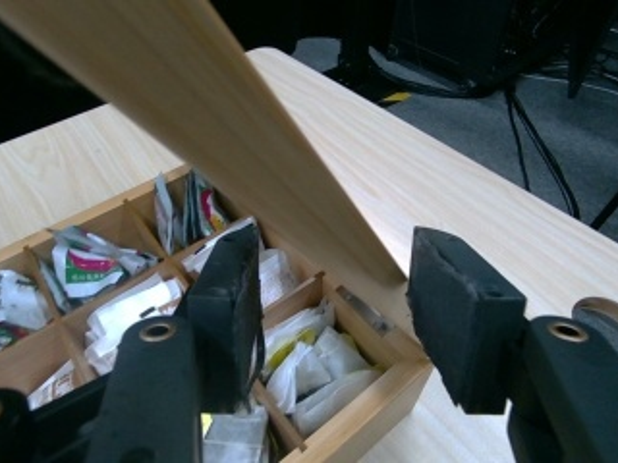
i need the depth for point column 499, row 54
1.55 m
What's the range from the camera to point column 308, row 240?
0.08 m
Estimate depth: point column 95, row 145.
0.47 m
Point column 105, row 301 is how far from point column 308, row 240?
0.21 m
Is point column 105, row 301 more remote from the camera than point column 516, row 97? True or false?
false
